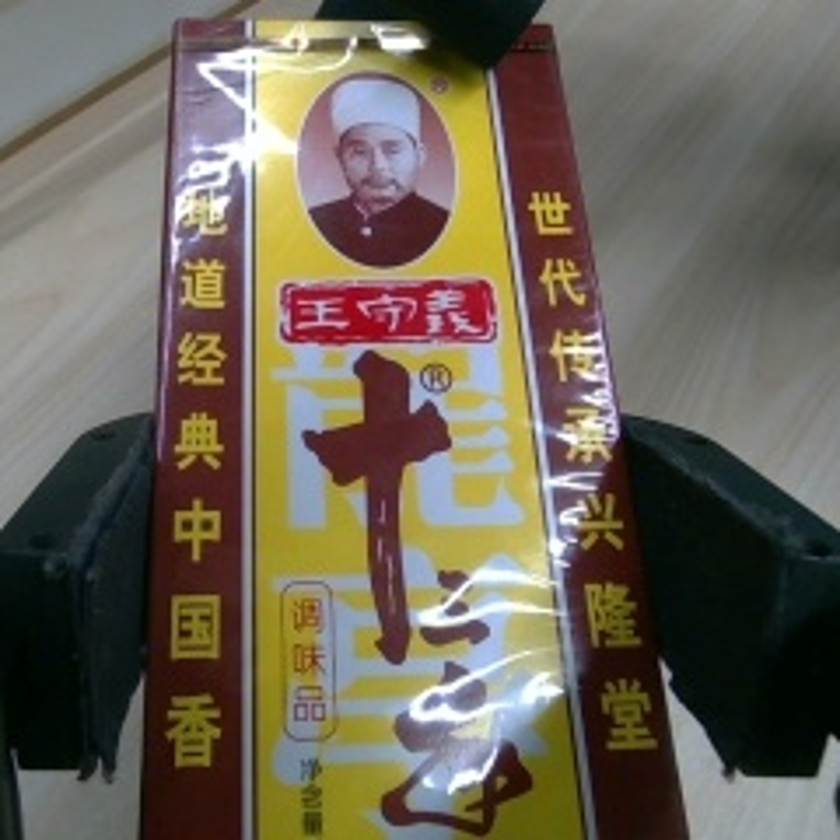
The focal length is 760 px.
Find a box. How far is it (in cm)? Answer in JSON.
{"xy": [407, 673], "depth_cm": 7.3}
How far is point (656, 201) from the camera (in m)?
0.240
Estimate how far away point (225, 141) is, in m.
0.094
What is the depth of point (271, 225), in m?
0.090
